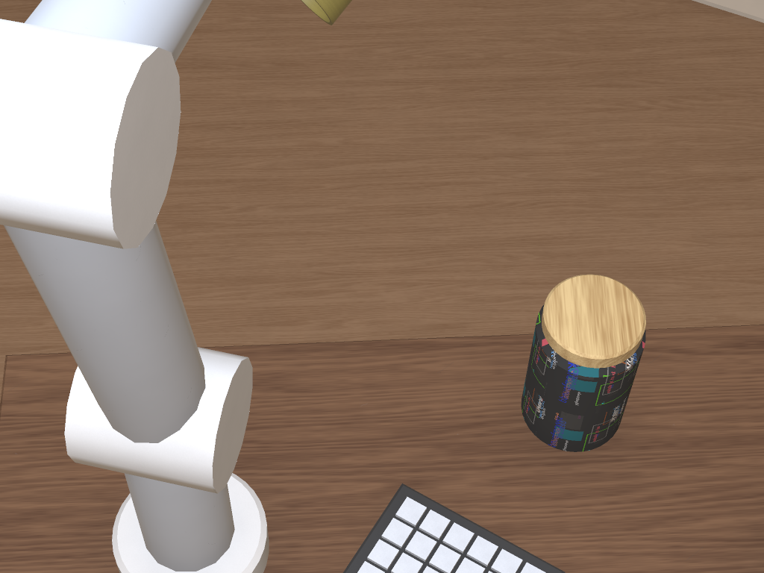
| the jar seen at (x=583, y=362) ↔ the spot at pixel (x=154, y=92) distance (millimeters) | 461 |
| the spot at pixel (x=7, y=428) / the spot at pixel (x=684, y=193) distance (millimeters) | 1442 |
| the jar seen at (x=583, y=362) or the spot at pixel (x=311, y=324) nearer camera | jar seen at (x=583, y=362) |
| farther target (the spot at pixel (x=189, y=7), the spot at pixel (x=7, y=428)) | spot at pixel (x=7, y=428) |
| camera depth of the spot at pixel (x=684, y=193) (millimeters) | 2222 |
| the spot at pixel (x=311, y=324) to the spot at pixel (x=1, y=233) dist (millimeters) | 514 |
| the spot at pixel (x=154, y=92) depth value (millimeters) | 536 |
